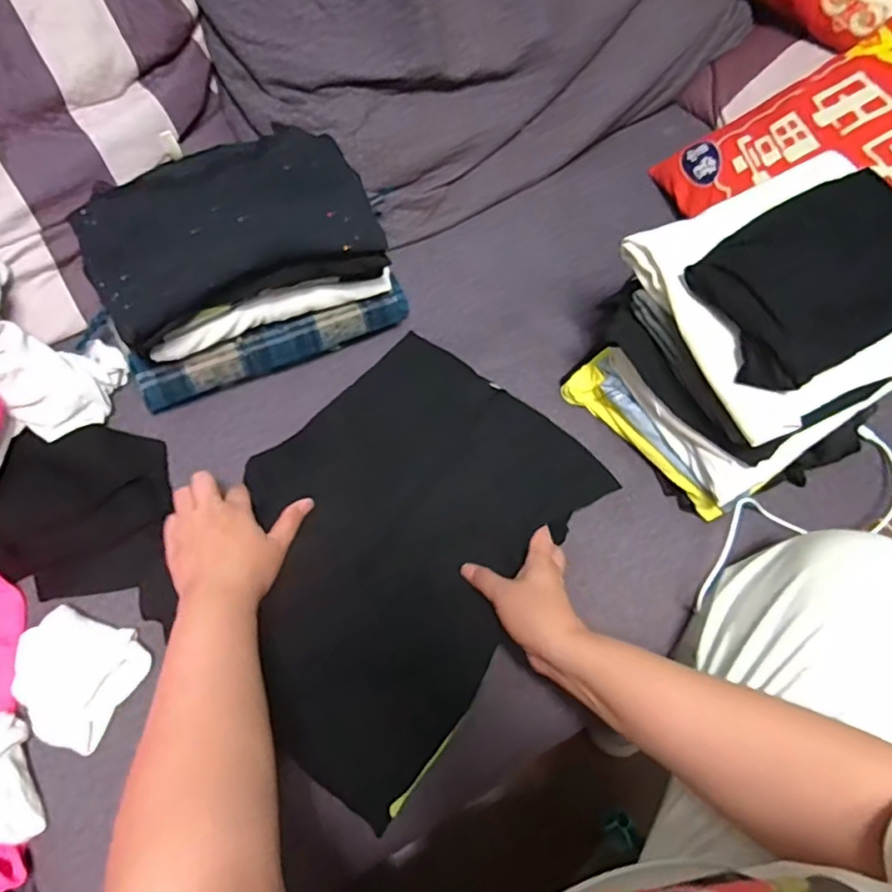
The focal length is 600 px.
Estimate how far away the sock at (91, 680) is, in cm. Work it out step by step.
Endpoints: (131, 628), (49, 745)
True size ≈ 12.2 cm
Apparent size = √((131 - 49)² + (745 - 628)²) = 143 px
Distance = focal length · true size / apparent size = 600 · 12.2 / 143 = 51.2 cm
